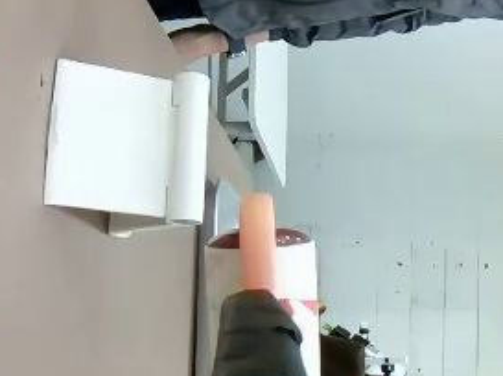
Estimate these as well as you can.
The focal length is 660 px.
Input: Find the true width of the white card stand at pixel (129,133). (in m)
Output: ~0.109 metres
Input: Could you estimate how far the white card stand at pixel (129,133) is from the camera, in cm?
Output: ~45.2 centimetres
